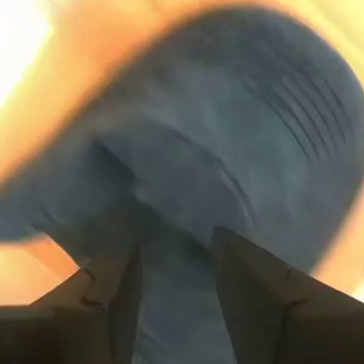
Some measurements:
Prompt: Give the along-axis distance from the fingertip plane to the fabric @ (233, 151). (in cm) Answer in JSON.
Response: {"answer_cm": 5.5}

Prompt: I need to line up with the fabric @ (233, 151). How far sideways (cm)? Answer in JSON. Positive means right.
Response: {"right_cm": 3.0}

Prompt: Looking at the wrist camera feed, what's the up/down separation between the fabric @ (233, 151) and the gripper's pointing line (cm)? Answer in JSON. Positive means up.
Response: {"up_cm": 1.5}

